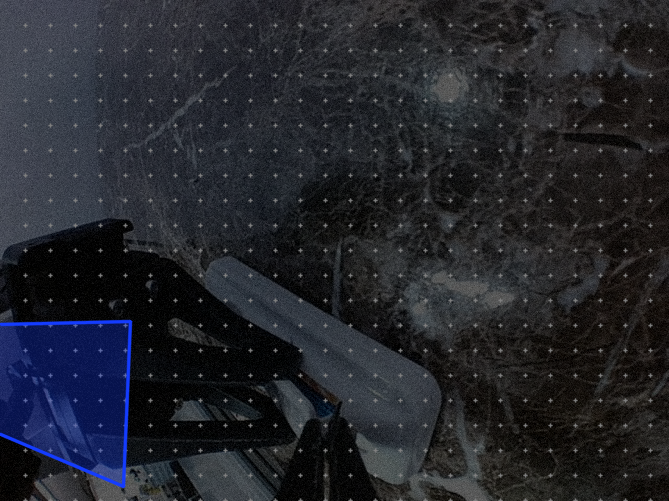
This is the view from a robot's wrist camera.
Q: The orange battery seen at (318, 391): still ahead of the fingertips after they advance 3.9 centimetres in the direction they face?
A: no
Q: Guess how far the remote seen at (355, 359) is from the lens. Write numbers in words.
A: ten centimetres
